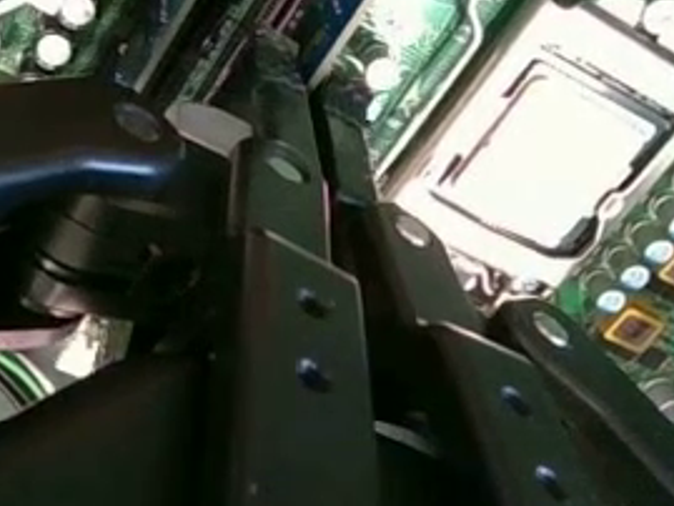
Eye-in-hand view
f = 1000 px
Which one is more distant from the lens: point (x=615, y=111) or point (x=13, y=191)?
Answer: point (x=615, y=111)
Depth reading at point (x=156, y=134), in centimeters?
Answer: 11.2
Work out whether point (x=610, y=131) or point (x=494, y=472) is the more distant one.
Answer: point (x=610, y=131)
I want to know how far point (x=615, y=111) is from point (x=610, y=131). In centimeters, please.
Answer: 0.4
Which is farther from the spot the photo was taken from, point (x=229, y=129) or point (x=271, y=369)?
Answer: point (x=229, y=129)
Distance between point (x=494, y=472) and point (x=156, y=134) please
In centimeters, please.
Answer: 5.3
